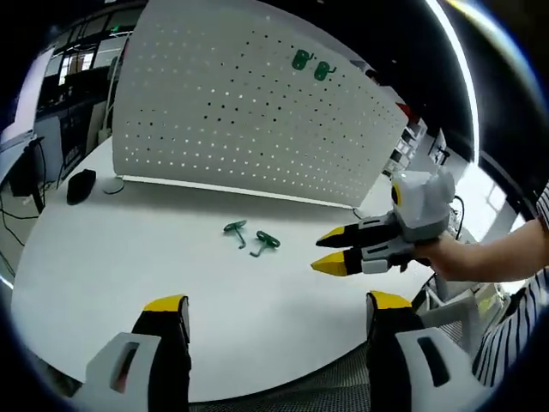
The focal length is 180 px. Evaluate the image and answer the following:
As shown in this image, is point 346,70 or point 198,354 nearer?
point 198,354

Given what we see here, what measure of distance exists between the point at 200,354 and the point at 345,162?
19.40 inches

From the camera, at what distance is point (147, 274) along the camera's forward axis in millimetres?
182

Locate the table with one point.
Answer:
(103,257)

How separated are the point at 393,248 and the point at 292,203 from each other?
12.03 inches

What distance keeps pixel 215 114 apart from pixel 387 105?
1.387ft

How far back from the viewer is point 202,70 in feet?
0.71

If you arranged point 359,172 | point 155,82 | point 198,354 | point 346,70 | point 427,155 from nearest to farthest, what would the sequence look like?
point 198,354, point 155,82, point 346,70, point 359,172, point 427,155

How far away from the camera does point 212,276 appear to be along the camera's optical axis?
0.734 feet

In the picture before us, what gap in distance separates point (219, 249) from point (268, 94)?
281 mm

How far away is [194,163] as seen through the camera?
0.33 metres

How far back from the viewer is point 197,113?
26.8 centimetres

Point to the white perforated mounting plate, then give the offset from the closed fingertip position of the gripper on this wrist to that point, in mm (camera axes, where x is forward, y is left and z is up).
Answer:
(240, 112), offset (168, 62, 232)

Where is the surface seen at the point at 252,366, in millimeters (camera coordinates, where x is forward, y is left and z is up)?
(146, 26, -172)

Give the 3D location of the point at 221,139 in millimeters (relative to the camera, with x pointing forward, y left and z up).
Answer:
(316, 103, 137)

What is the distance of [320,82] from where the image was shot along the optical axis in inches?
11.37

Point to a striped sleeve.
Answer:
(515, 343)

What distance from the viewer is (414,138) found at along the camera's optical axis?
312.2 cm

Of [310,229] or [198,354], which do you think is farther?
[310,229]

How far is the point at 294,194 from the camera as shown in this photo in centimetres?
46.3
